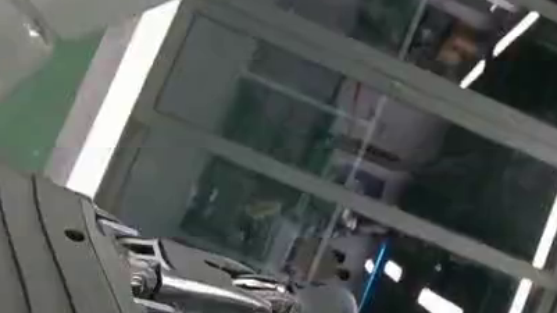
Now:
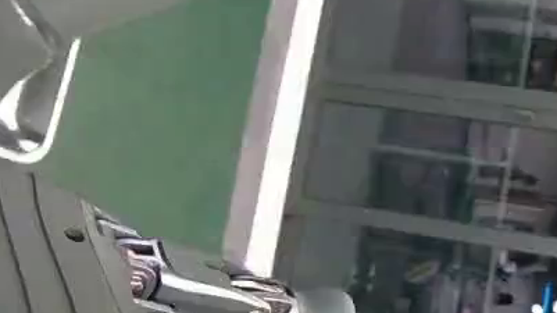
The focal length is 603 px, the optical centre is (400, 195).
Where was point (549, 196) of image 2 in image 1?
[404, 162]
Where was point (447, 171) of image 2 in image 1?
[312, 115]
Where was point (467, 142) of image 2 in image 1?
[338, 93]
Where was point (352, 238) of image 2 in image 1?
[198, 160]
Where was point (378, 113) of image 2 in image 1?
[254, 41]
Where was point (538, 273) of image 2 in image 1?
[376, 234]
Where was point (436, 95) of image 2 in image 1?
[318, 42]
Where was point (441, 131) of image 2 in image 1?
[314, 74]
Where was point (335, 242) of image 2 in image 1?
[179, 163]
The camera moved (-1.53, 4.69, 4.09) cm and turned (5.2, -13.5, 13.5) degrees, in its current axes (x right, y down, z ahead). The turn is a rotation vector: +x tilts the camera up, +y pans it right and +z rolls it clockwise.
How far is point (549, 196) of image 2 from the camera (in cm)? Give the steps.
In image 1: (404, 162)
Lens distortion: small
Corrected for the turn = (404, 162) rotated by (-5.2, 13.5, -13.5) degrees = (546, 199)
Parallax in x = 546 - 549 = -3 px, too small to triangulate
Estimated depth: about 301.7 cm
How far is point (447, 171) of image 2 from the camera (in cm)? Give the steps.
In image 1: (312, 115)
Lens distortion: small
Corrected for the turn = (312, 115) rotated by (-5.2, 13.5, -13.5) degrees = (444, 176)
Parallax in y = 176 - 171 = 5 px, too small to triangulate
Estimated depth: about 308.5 cm
